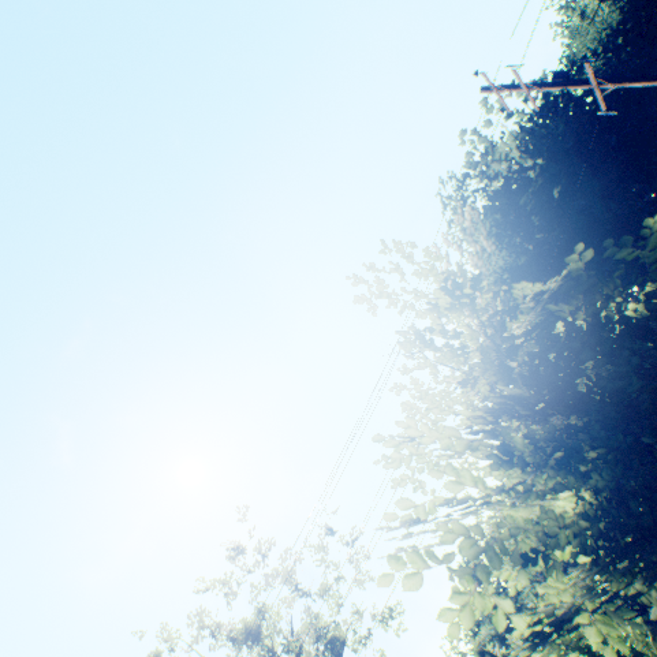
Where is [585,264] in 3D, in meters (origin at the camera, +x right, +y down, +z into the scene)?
(26.41, -6.16, 47.80)

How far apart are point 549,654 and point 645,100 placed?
50866 millimetres

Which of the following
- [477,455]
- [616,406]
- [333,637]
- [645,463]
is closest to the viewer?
[645,463]

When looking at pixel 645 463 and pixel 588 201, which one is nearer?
pixel 645 463

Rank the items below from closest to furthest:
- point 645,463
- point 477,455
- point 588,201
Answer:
point 645,463
point 477,455
point 588,201

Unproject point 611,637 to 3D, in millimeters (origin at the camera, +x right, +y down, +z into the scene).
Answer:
(968, 1062, 1461)

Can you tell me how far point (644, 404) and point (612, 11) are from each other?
75233 millimetres

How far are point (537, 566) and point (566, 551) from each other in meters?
0.48

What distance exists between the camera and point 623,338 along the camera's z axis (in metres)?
1.99

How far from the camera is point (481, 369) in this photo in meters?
2.43

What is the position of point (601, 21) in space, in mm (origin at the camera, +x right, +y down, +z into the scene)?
(30529, -33859, 55018)

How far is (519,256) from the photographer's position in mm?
48970

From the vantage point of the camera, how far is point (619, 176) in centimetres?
3995

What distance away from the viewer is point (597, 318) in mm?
2040

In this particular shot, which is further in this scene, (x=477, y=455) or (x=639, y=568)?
(x=477, y=455)

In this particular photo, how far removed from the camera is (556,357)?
7.86ft

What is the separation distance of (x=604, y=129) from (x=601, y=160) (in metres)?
2.46

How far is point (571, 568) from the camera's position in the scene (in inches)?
68.4

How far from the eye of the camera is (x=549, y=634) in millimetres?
1211

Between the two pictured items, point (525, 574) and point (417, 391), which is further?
point (417, 391)

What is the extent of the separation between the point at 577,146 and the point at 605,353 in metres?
47.5

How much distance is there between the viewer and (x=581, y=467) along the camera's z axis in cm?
205

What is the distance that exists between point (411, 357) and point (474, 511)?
0.98m
